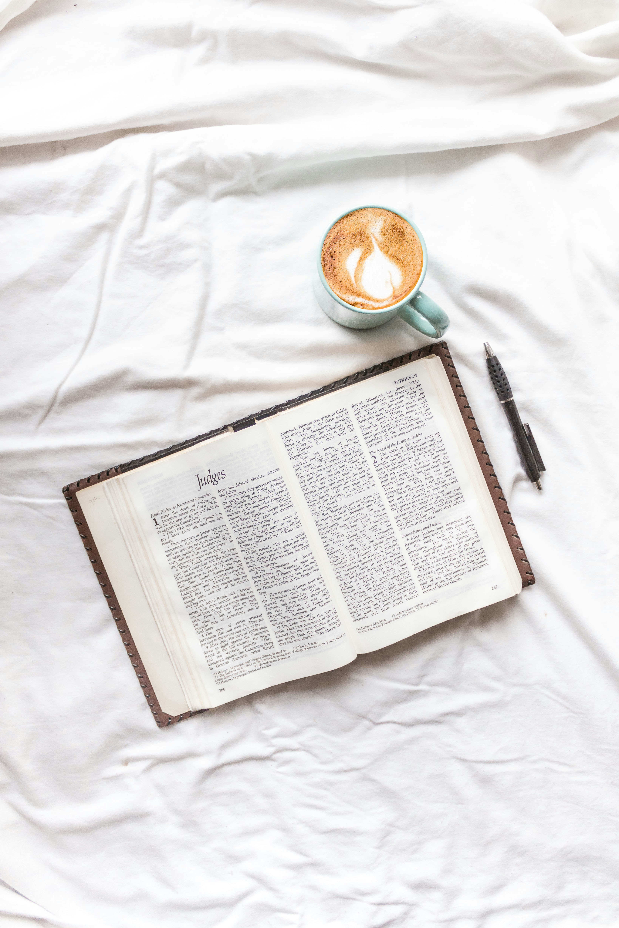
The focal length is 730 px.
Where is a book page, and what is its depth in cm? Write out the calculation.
Position in the image: (398, 501)
Edge pixels: (351, 387), (445, 618)
Span in pixels = sqrt((445 - 351)**2 + (618 - 387)**2) = 249 px
Physical span ~ 21.8 cm
Depth = focal length * physical span / span in pixels = 730 * 21.8 / 249 = 63.9 cm
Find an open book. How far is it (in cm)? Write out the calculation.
Position in the image: (302, 535)
Edge pixels: (113, 606), (488, 465)
Span in pixels = sqrt((488 - 113)**2 + (606 - 465)**2) = 401 px
Physical span ~ 34.8 cm
Depth = focal length * physical span / span in pixels = 730 * 34.8 / 401 = 63.4 cm
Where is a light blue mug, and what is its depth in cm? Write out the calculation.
Position in the image: (375, 317)
Edge pixels: (315, 271), (448, 321)
Span in pixels = sqrt((448 - 315)**2 + (321 - 271)**2) = 142 px
Physical span ~ 11.7 cm
Depth = focal length * physical span / span in pixels = 730 * 11.7 / 142 = 60.1 cm
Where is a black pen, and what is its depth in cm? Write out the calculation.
Position in the image: (515, 419)
Edge pixels: (485, 341), (541, 486)
Span in pixels = sqrt((541 - 485)**2 + (486 - 341)**2) = 155 px
Physical span ~ 13.7 cm
Depth = focal length * physical span / span in pixels = 730 * 13.7 / 155 = 64.5 cm
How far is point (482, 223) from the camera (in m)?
0.651
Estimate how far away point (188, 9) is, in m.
0.622
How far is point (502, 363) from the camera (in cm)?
65.4
